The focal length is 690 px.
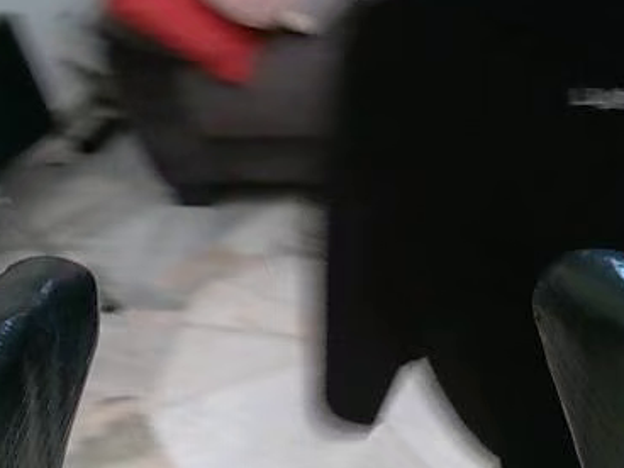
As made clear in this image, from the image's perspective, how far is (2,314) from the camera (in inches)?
2.95

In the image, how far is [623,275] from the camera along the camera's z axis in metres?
0.09

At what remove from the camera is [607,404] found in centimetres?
8.5

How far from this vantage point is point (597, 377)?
0.09m

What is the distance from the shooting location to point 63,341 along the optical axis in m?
0.09

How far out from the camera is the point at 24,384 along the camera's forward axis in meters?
0.07
